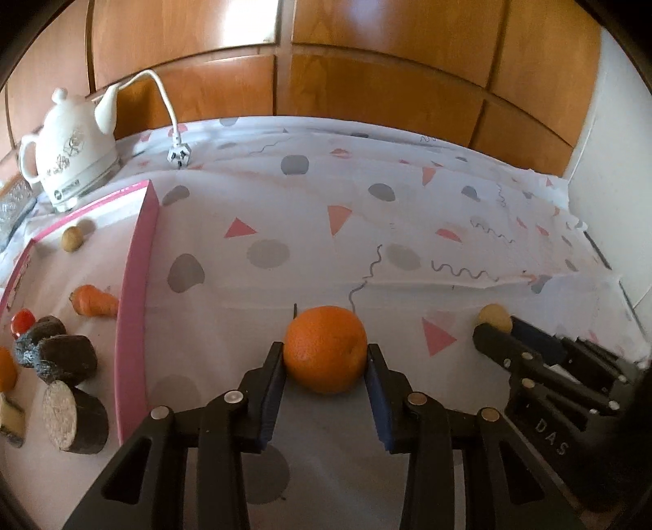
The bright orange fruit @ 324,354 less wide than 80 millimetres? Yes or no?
yes
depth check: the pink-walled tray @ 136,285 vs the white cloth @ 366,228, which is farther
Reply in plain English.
Depth comparison of the pink-walled tray @ 136,285 and the white cloth @ 366,228: the farther is the white cloth.
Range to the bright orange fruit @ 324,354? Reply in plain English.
The bright orange fruit @ 324,354 lies at roughly 97 millimetres from the camera.
